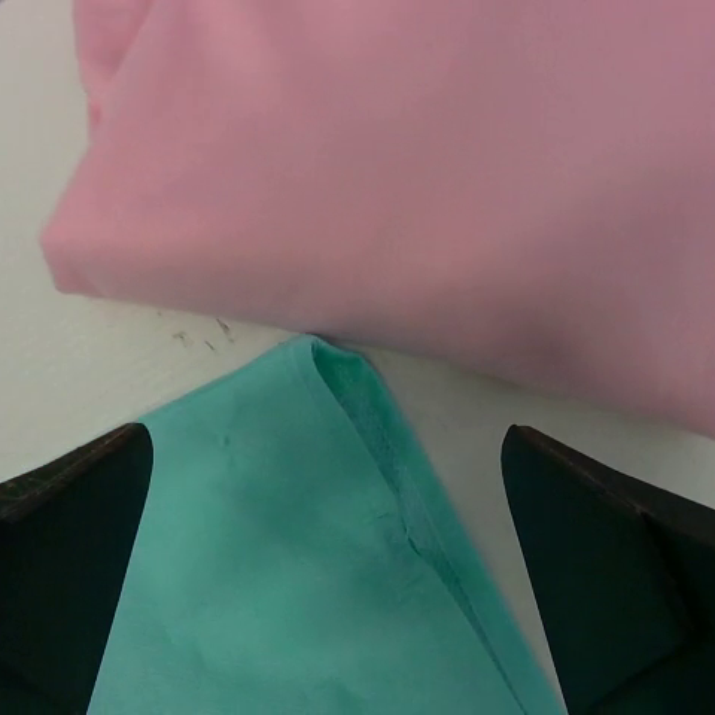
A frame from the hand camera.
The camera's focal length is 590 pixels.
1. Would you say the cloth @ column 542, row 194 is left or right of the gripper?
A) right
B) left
A
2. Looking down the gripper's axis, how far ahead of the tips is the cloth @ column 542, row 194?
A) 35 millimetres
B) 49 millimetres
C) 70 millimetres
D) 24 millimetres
C
